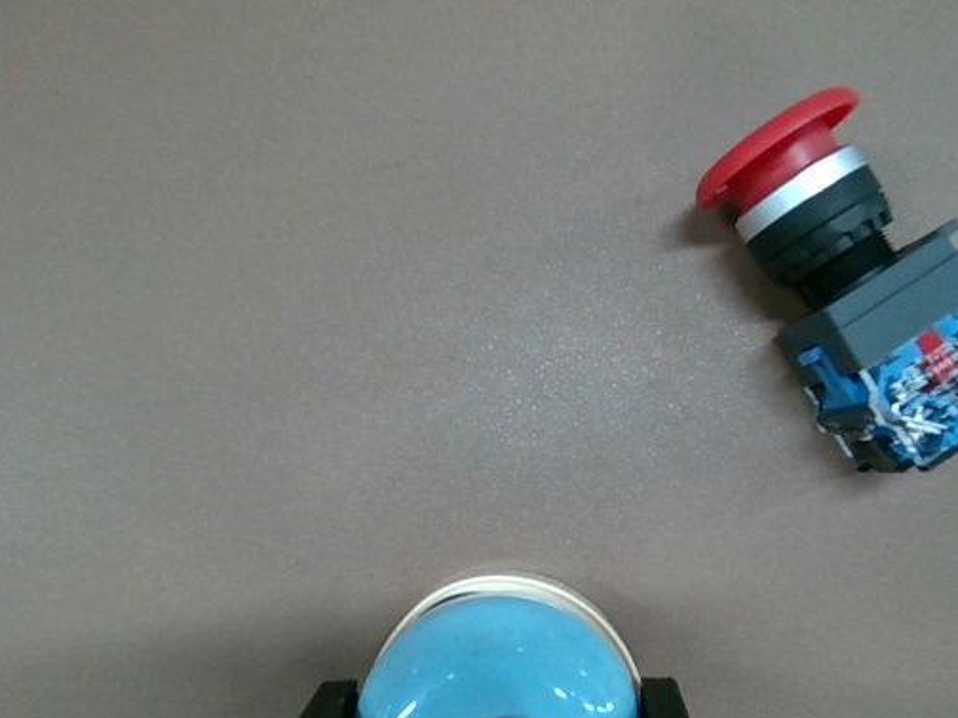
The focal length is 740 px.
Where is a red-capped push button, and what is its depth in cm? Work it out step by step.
Position in the image: (797, 137)
Endpoints: (762, 126), (795, 174)
Apparent size = sqrt((795 - 762)^2 + (174 - 126)^2) = 58 px
Physical size: about 1.2 cm
Depth = focal length * physical size / apparent size = 740 * 1.2 / 58 = 15.3 cm
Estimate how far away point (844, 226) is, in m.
0.147
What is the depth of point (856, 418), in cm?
15.5
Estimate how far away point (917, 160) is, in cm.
18.0
